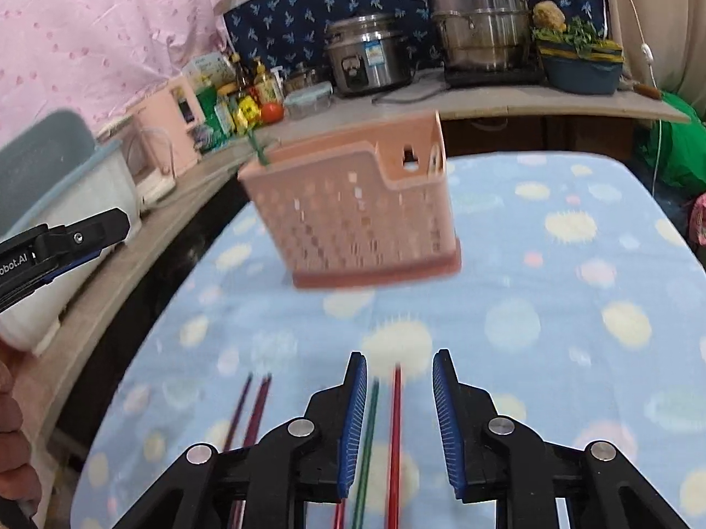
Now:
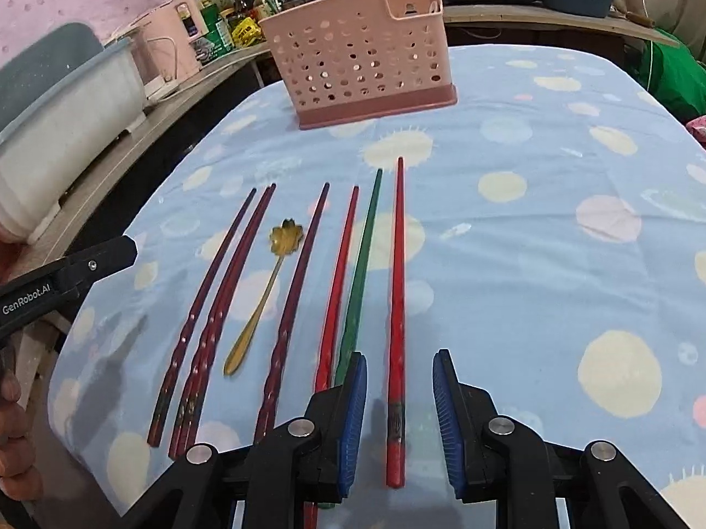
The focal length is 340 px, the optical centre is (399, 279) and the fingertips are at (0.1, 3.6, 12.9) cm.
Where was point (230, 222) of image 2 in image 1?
[231, 416]
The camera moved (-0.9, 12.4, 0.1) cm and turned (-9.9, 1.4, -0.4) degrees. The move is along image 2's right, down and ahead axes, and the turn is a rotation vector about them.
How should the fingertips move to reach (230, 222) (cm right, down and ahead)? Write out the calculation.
In image 1: (231, 416)
Lens distortion: too large to triangulate
Depth ≈ 27.2 cm
Right of the camera ≈ -14.9 cm
Down from the camera ≈ -5.0 cm
Offset = (right, down, depth) − fingertips = (-14.9, -5.0, 27.2) − (0.1, 3.6, 12.9) = (-15.0, -8.6, 14.3) cm
Would closing now pinch that exact spot? no
